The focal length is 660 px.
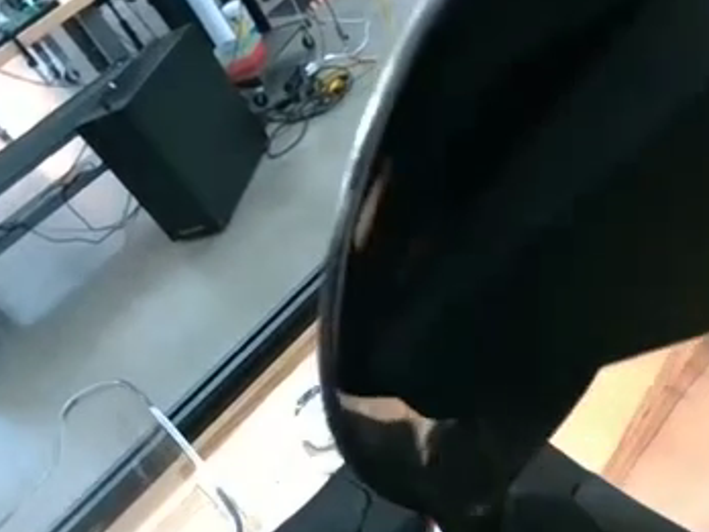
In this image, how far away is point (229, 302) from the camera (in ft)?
7.120

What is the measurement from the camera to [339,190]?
2.366 meters

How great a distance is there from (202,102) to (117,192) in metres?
0.830

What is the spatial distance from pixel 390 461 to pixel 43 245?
3514 millimetres

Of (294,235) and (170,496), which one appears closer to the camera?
(170,496)

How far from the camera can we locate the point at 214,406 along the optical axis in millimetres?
433

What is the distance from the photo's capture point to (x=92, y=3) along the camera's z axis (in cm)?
265.2

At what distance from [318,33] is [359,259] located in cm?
367.6

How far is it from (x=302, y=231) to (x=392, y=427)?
2.231 meters

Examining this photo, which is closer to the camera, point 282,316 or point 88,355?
point 282,316

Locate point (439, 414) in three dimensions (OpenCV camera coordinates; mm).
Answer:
(8, 14, 61)

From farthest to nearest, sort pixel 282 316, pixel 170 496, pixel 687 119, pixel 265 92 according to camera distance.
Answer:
pixel 265 92, pixel 282 316, pixel 170 496, pixel 687 119

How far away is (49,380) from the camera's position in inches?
91.84

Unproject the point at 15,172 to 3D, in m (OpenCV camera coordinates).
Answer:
(-1.272, -0.349, 2.547)

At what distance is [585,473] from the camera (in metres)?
0.073

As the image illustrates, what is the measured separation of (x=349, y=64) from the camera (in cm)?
311.5

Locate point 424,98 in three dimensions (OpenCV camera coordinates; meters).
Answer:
(0.006, -0.013, 0.053)

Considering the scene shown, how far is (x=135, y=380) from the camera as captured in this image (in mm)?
2093

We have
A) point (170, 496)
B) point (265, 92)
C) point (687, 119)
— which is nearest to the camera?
point (687, 119)

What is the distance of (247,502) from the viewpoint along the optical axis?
373mm

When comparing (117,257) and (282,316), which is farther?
(117,257)

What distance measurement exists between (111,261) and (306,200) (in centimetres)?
93.6

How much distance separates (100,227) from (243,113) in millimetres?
850
